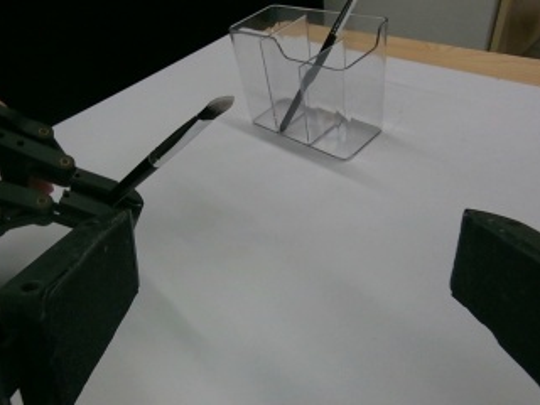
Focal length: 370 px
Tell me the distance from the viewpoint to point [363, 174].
approx. 30.9 cm
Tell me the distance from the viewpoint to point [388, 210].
approx. 27.7 cm
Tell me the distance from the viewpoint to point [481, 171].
approx. 28.9 cm
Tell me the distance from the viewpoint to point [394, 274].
approx. 23.8 cm
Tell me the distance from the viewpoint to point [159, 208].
approx. 32.3 cm
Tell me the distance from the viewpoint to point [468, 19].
approx. 130.5 cm
